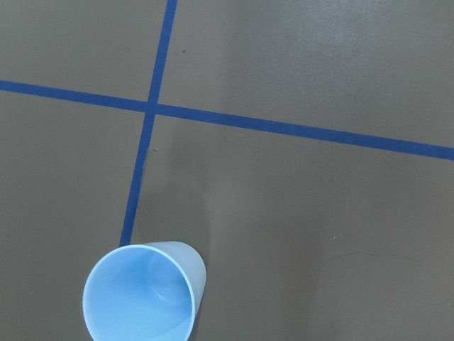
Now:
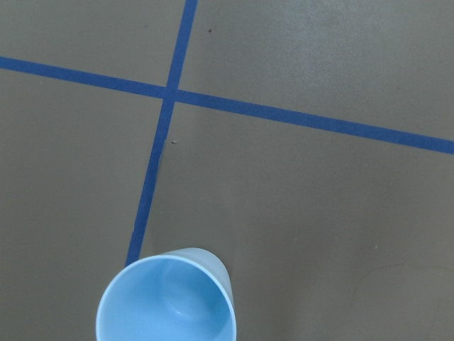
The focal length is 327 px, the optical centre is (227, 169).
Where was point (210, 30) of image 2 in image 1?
[184, 51]
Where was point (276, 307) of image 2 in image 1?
[247, 292]
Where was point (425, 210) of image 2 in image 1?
[377, 203]
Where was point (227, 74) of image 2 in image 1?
[199, 88]
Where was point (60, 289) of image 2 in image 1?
[62, 280]
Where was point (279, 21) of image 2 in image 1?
[243, 40]
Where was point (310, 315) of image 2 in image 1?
[277, 298]
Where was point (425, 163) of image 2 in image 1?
[376, 161]
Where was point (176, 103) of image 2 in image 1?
[156, 115]
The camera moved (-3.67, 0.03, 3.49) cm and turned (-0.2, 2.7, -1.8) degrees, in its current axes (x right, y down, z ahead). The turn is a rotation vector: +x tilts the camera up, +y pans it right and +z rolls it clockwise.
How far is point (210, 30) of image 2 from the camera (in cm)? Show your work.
Same point in image 1: (184, 51)
Lens distortion: small
Corrected for the turn = (184, 51) rotated by (0.2, -2.7, 1.8) degrees = (172, 47)
Parallax in x = 172 - 210 = -38 px
Pixels from centre = 172 - 227 = -55 px
Depth = (focal length * move right - pixels from centre * move ahead) / parallax = (327 * (-3.67) - (-55) * 3.49) / (-38) = (-1200.09 - (-191.95)) / (-38) = -1008.14 / (-38) = 26.5 cm
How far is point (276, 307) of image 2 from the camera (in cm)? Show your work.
Same point in image 1: (247, 292)
Lens distortion: small
Corrected for the turn = (247, 292) rotated by (0.2, -2.7, 1.8) degrees = (228, 291)
Parallax in x = 228 - 276 = -48 px
Pixels from centre = 228 - 227 = 1 px
Depth = (focal length * move right - pixels from centre * move ahead) / parallax = (327 * (-3.67) - 1 * 3.49) / (-48) = (-1200.09 - 3.49) / (-48) = -1203.58 / (-48) = 25.1 cm
